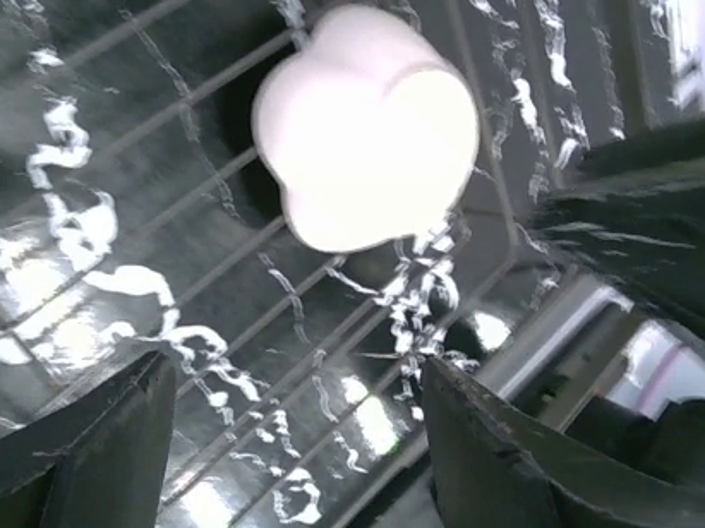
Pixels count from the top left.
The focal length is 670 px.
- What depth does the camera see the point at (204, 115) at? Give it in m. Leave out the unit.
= 0.260
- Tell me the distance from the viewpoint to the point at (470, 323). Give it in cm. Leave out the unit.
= 39.7
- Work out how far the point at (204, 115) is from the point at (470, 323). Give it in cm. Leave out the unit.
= 20.9
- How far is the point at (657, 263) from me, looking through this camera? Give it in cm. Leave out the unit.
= 16.7
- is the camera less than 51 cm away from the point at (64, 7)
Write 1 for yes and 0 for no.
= 1
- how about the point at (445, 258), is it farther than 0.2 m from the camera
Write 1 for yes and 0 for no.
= 1
